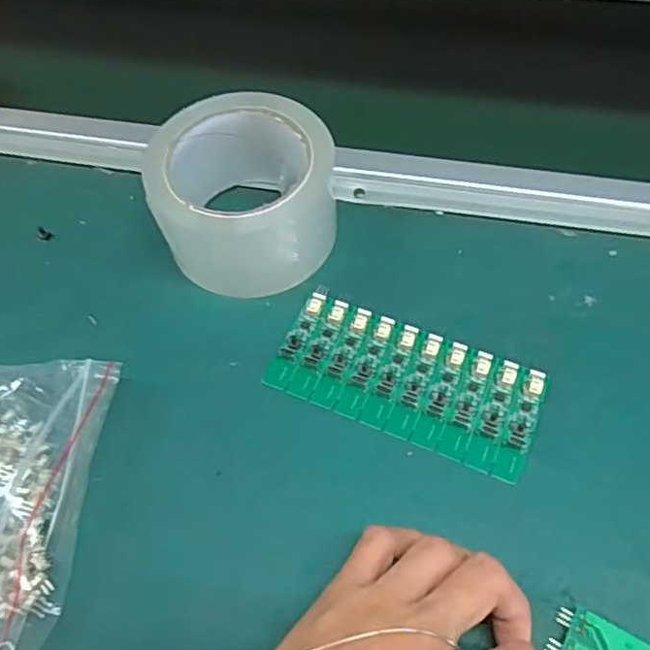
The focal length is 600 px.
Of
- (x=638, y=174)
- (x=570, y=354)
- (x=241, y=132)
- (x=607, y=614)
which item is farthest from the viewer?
(x=638, y=174)

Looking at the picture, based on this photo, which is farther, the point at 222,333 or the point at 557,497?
the point at 222,333

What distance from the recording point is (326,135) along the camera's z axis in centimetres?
33.6

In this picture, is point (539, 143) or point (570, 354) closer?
point (570, 354)

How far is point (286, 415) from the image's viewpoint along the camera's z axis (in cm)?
31.8

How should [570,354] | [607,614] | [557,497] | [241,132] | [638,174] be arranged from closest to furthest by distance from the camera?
1. [607,614]
2. [557,497]
3. [570,354]
4. [241,132]
5. [638,174]

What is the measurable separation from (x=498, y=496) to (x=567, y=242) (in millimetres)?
168

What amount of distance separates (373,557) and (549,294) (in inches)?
7.46

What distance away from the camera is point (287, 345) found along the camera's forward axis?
1.095 ft

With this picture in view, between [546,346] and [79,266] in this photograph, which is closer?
[546,346]

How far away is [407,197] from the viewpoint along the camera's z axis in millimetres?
398

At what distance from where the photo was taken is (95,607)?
0.876 ft

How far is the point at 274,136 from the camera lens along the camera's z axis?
0.37 m

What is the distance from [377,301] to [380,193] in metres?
0.09

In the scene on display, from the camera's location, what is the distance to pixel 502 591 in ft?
0.76

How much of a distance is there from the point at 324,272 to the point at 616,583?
0.705 feet

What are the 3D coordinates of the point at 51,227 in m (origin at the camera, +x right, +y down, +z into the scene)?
(-0.177, -0.063, 0.391)

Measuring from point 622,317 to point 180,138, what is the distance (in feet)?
0.88

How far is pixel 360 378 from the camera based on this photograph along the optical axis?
324 mm

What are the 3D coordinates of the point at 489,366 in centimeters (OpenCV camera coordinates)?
(8.8, 2.2, 32.3)

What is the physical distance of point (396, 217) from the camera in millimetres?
386

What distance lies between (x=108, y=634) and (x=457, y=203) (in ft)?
1.02

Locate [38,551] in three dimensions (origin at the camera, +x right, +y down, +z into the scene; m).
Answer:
(-0.132, 0.105, 0.278)
